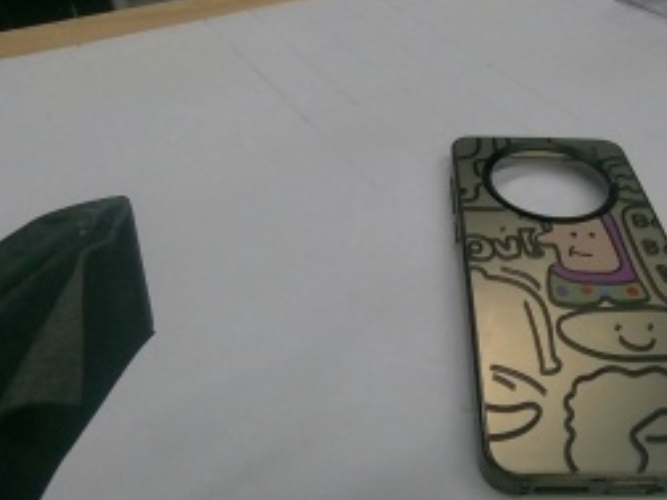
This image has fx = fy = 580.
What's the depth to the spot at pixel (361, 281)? About 8.4 inches.
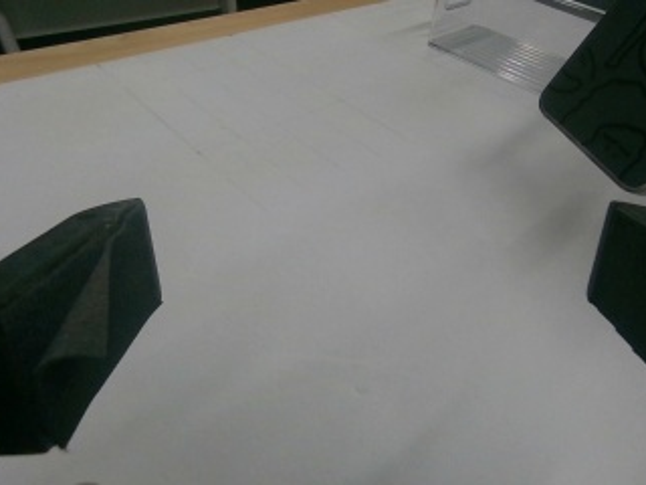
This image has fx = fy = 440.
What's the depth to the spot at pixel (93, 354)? About 2.8 inches.
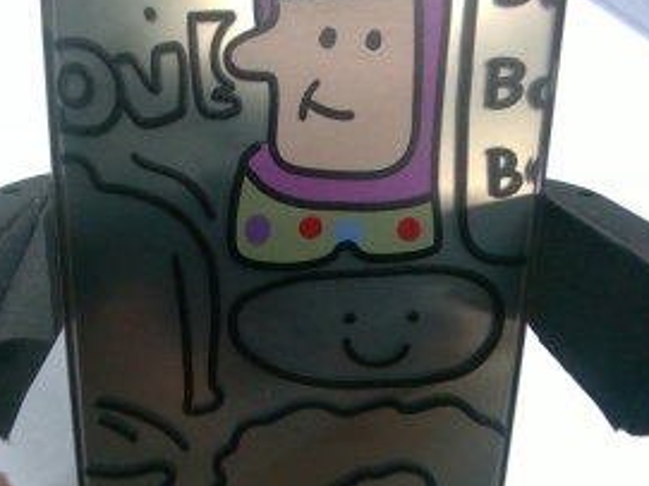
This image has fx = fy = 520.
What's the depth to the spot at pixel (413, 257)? About 3.2 inches.
